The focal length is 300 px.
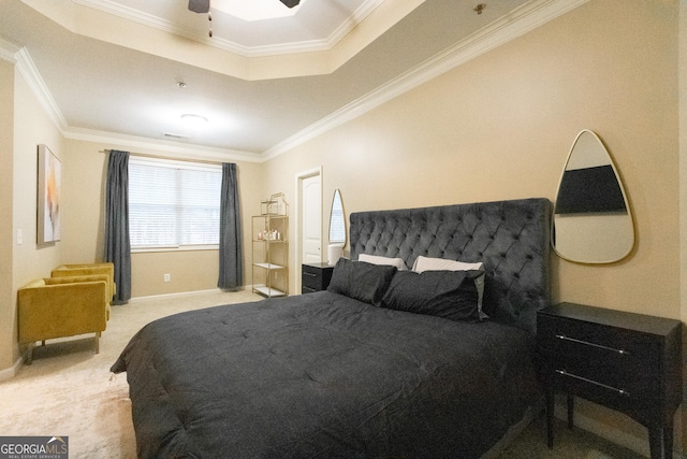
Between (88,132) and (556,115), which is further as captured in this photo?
(88,132)

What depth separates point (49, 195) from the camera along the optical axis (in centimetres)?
339

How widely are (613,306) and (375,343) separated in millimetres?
1386

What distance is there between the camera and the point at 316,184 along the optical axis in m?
4.45

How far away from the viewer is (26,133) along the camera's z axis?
9.00ft

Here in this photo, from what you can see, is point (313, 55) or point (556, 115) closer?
point (556, 115)

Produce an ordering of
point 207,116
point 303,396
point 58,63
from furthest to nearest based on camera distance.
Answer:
point 207,116 > point 58,63 > point 303,396

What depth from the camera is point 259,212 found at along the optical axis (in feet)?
19.8

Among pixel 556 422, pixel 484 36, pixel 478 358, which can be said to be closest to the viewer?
pixel 478 358

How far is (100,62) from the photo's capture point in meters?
2.65

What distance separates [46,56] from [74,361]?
106 inches

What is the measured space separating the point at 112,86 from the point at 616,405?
4659 millimetres

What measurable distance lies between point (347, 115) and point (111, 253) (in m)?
4.10

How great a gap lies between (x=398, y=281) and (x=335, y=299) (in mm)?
569

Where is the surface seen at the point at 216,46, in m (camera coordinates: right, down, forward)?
(-1.18, -1.70, 2.77)

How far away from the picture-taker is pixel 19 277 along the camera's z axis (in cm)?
262

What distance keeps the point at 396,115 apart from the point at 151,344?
9.11ft

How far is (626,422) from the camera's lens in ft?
5.37

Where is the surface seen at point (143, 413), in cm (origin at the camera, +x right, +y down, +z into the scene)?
(-80, 73, 119)

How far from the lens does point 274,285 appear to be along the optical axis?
555cm

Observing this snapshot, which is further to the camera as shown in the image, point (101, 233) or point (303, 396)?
point (101, 233)

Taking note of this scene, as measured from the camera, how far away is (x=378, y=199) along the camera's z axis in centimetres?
327

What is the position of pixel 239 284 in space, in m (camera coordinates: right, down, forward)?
(-1.96, 1.04, 5.65)
